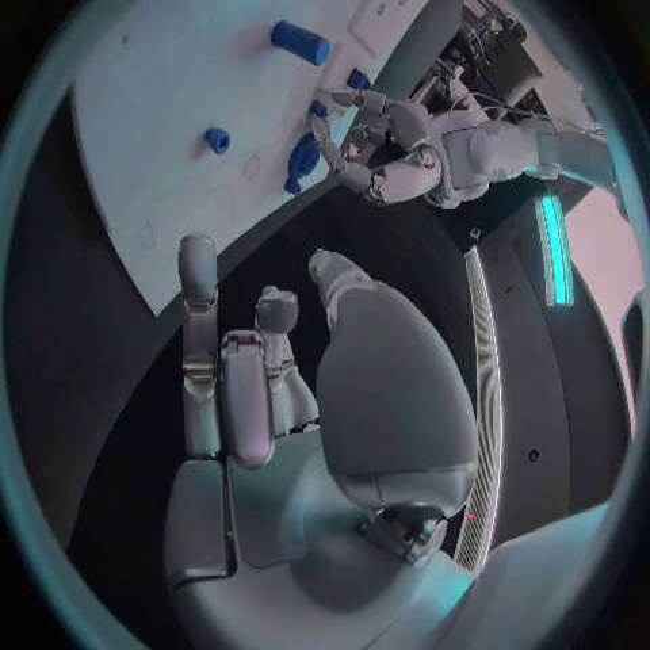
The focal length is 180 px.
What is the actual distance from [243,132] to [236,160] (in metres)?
0.023

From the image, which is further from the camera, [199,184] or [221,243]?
[221,243]

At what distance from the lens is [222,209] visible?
15.7 cm

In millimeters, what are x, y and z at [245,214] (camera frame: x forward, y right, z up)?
(204, -94, 111)

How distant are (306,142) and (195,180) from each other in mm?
152

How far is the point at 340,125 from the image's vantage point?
23.5 cm

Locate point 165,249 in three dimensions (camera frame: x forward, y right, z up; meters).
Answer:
(0.115, -0.129, 0.050)

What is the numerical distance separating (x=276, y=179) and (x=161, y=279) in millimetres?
171

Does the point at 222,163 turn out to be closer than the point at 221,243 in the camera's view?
Yes

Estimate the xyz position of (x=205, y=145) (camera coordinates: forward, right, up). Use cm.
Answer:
(8.8, -8.0, 9.9)

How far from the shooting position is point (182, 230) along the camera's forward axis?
0.123 meters

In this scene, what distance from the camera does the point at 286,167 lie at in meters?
0.207

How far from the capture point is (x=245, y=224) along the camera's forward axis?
21.9 centimetres

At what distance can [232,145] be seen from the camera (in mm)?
111

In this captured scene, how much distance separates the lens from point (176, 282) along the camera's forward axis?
0.155 metres

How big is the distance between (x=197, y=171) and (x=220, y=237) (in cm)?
9.2

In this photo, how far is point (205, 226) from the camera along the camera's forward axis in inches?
5.86

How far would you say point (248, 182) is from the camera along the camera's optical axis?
0.164m

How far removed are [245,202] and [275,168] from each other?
51mm

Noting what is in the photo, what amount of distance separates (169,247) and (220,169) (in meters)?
0.068
